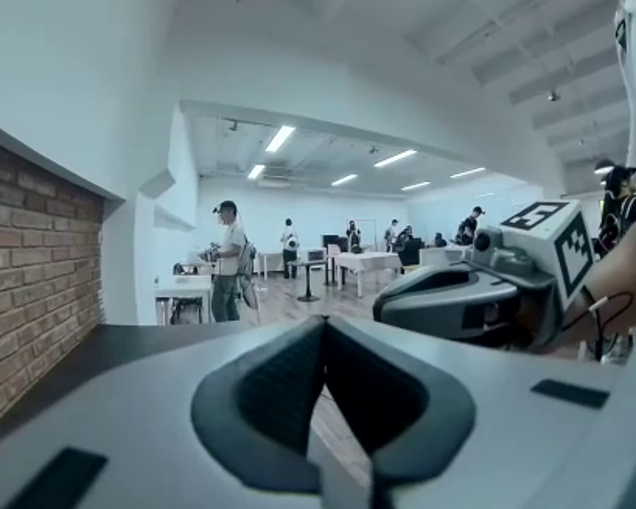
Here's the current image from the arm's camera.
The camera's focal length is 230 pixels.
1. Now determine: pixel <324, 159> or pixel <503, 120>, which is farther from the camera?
Pixel <324, 159>.
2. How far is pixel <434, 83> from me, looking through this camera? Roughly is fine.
2.2 m.
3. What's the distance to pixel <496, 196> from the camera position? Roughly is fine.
4.2 m.
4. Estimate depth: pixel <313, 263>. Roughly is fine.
4.1 m.
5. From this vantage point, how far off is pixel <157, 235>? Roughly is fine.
2.4 m.
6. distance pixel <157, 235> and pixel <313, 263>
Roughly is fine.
2.5 m.
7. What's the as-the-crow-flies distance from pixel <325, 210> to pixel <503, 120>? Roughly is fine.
3.9 m.
